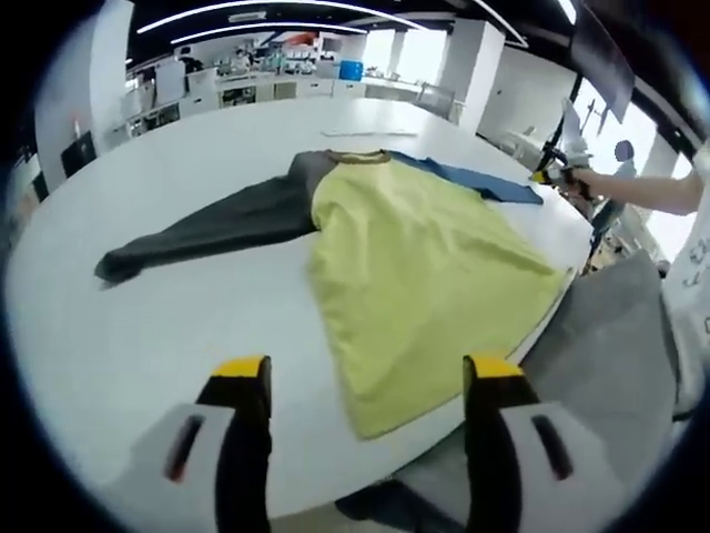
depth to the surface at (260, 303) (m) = 0.198
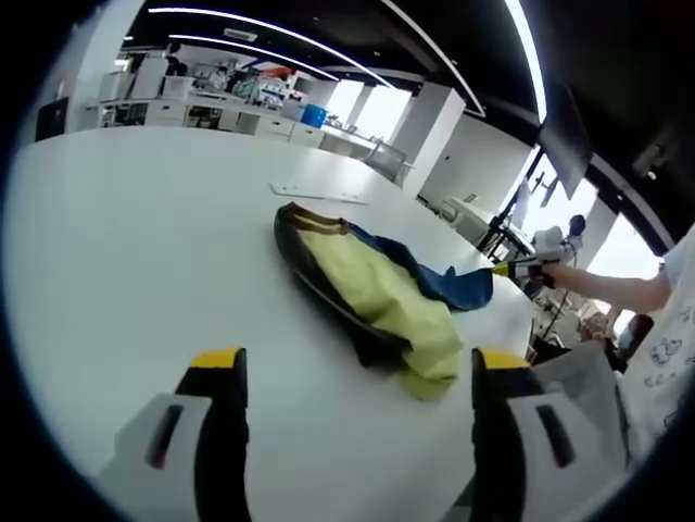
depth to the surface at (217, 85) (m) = 3.360
